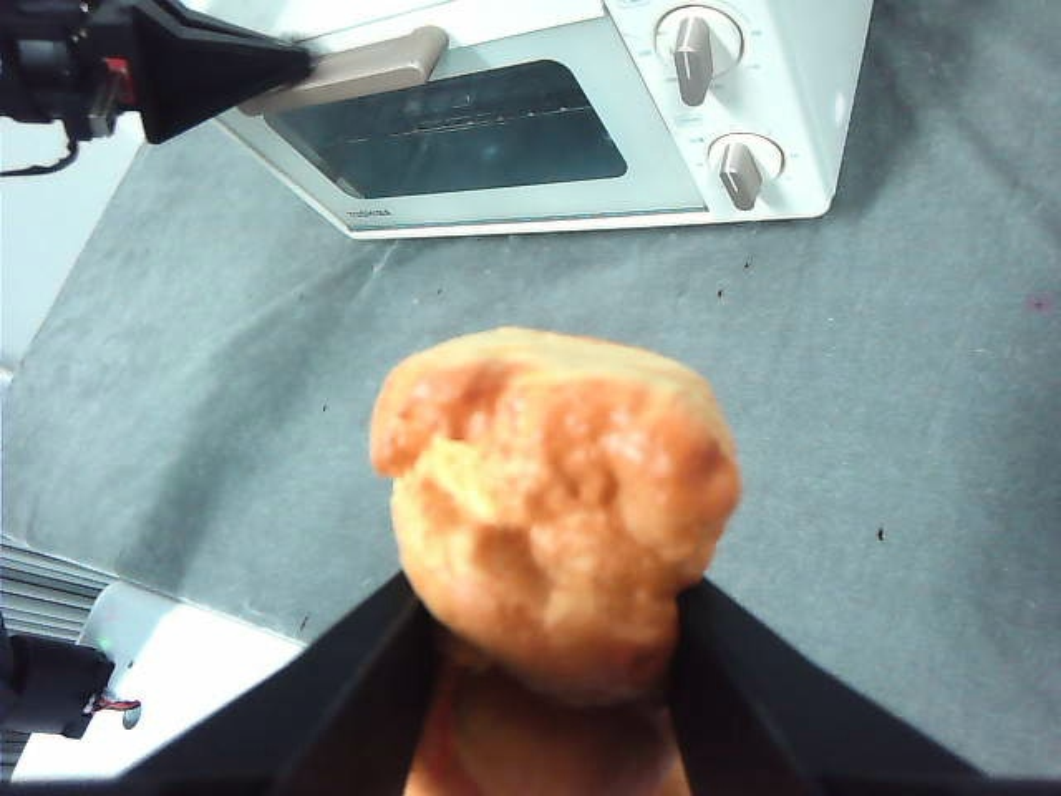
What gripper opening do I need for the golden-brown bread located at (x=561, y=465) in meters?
0.046
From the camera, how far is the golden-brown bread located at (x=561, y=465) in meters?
0.089
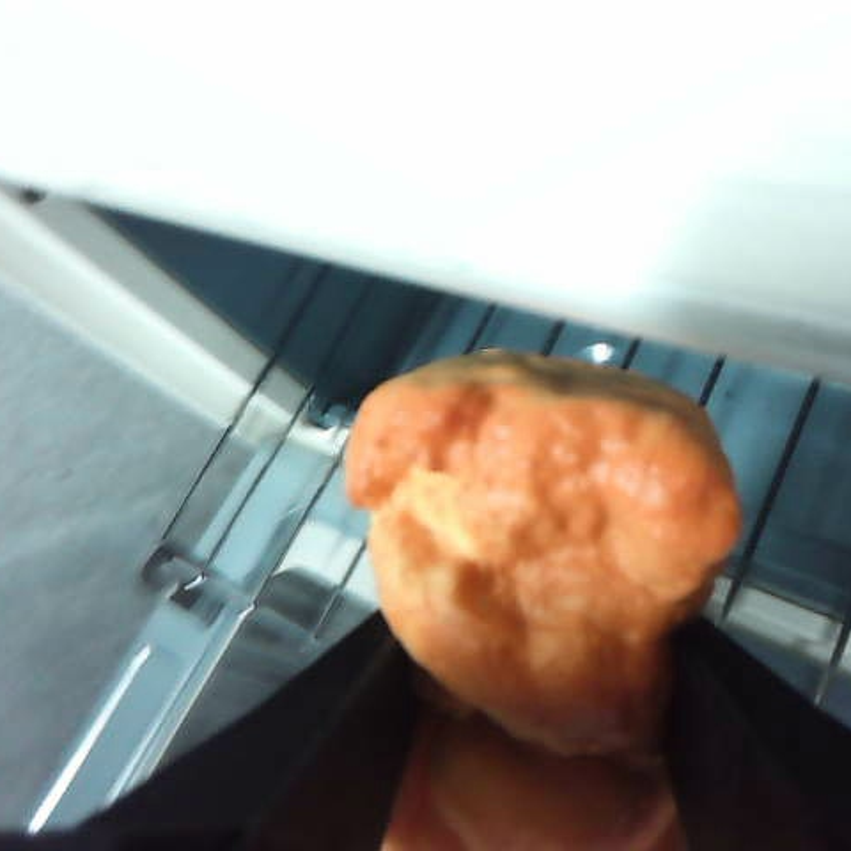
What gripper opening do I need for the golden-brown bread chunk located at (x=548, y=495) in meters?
0.046
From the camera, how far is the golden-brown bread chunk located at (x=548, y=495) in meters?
0.089
